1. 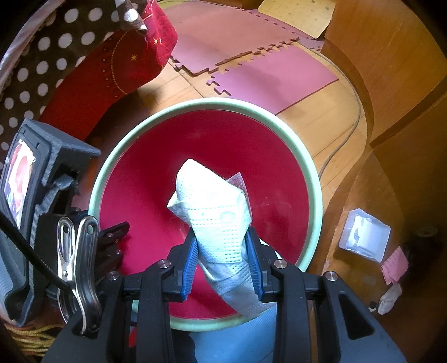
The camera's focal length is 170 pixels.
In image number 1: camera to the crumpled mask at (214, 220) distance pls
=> The crumpled mask at (214, 220) sits about 10.6 cm away.
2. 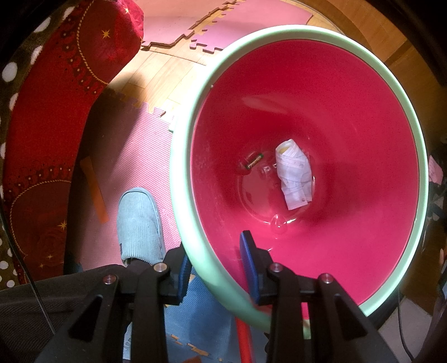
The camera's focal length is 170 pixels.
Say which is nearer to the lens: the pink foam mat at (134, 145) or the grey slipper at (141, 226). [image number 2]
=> Closer: the grey slipper
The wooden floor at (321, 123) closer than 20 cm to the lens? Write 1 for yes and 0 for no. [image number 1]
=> 0
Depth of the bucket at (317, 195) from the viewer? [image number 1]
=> The depth is 14.0 cm.
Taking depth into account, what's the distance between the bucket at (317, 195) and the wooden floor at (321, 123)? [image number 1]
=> Roughly 39.9 cm in a straight line.
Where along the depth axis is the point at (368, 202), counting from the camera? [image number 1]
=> Looks like 25.4 cm.
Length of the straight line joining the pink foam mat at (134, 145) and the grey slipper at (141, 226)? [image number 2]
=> 21.3 cm or so.
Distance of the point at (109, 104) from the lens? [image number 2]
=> 42.5 cm, roughly.
